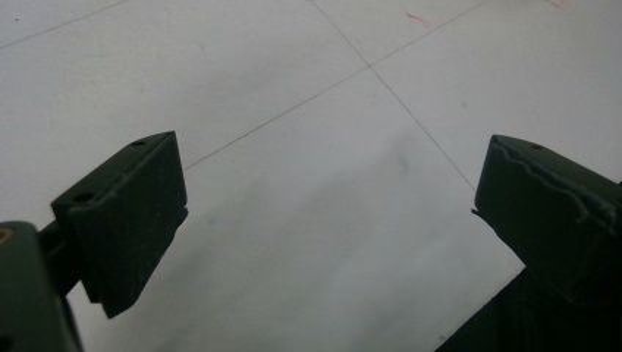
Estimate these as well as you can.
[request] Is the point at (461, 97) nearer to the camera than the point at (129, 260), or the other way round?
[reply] point at (129, 260)
